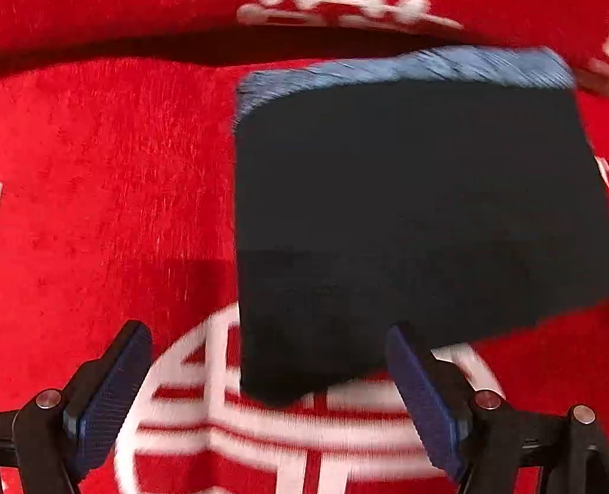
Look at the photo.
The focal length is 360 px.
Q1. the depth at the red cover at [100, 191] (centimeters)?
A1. 23 centimeters

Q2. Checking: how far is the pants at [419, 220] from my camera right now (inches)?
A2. 9 inches

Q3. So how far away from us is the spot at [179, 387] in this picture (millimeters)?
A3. 216 millimeters

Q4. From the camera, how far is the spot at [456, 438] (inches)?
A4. 3 inches

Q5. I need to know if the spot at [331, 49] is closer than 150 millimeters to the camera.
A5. no

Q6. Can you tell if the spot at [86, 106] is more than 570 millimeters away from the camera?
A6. no

